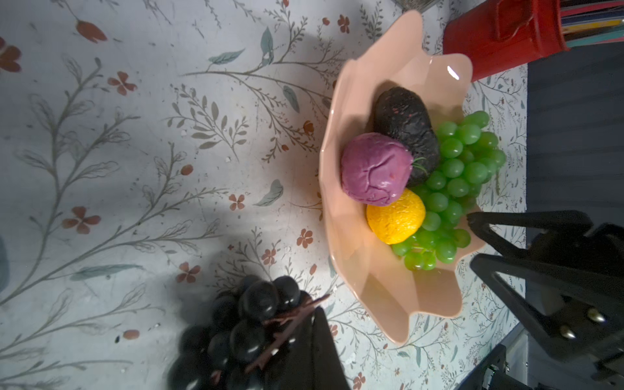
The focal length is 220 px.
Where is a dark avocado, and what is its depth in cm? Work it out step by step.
Position in the image: (401, 115)
Edges: (384, 92), (432, 171)
Apparent span = sqrt((432 - 384)^2 + (171 - 92)^2) = 92 px
True span ≈ 8.2 cm
Depth = focal length * true span / apparent span = 220 * 8.2 / 92 = 19.6 cm
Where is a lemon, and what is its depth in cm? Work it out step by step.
Position in the image: (395, 221)
Edges: (371, 229), (424, 206)
Apparent span = sqrt((424 - 371)^2 + (229 - 206)^2) = 58 px
True span ≈ 5.1 cm
Depth = focal length * true span / apparent span = 220 * 5.1 / 58 = 19.3 cm
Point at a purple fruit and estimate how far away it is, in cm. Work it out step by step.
Position in the image: (375, 163)
Edges: (342, 157), (406, 181)
Apparent span = sqrt((406 - 342)^2 + (181 - 157)^2) = 68 px
True span ≈ 5.4 cm
Depth = focal length * true span / apparent span = 220 * 5.4 / 68 = 17.5 cm
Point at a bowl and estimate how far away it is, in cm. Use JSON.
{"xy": [395, 293], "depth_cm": 19.8}
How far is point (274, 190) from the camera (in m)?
0.18
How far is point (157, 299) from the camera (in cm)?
13.9
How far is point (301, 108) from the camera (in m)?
0.19
